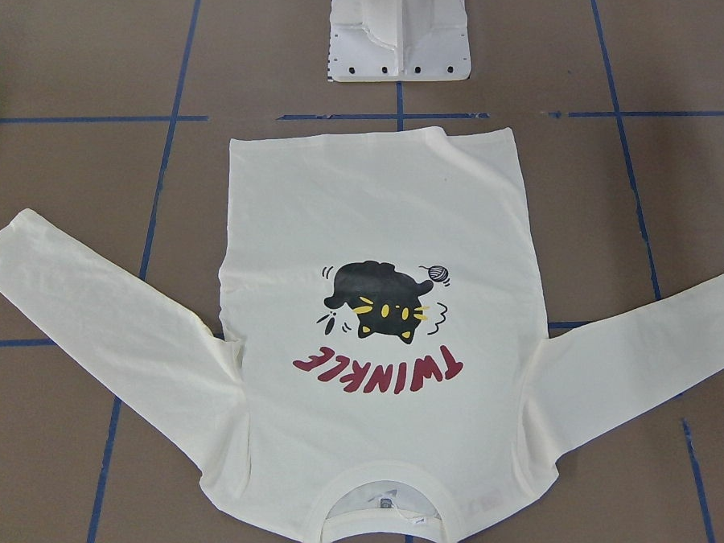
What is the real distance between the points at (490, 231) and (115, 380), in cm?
59.4
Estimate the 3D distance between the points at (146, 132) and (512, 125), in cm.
64.3
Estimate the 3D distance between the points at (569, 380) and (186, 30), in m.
0.947
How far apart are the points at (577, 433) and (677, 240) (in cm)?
36.9
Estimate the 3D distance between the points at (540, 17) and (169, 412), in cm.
97.3
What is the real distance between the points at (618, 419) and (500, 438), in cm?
17.0
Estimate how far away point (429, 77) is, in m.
1.024
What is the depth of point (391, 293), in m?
0.852
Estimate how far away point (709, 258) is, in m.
0.914
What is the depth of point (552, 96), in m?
1.030
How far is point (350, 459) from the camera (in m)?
0.752
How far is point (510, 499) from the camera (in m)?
0.736
